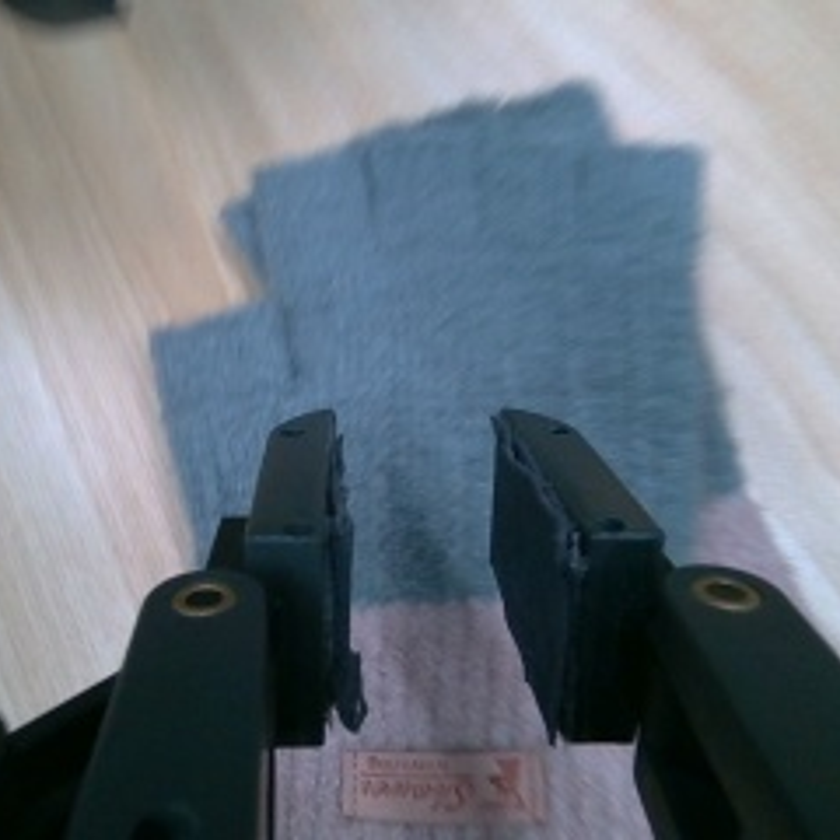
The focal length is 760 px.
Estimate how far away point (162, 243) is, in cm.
18.0
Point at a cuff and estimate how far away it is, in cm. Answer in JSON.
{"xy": [453, 694], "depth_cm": 15.4}
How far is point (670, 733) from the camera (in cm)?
7.1
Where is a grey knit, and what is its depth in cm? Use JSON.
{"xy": [488, 299], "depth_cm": 16.2}
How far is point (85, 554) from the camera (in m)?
0.16
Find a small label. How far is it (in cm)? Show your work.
Position in the image: (435, 789)
Endpoints: (341, 787), (544, 787)
Span in pixels = 544 - 341 = 203 px
Actual span ≈ 4.0 cm
Distance from the camera = focal length * actual span / span in pixels = 760 * 4.0 / 203 = 15.0 cm
